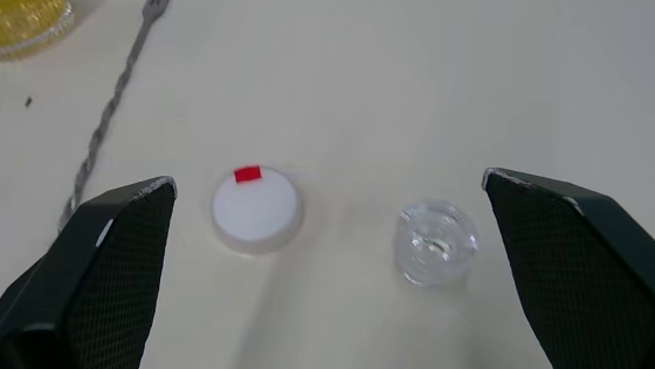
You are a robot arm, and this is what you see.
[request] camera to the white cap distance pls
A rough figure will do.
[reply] Around 0.19 metres.
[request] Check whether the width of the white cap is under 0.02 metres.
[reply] No.
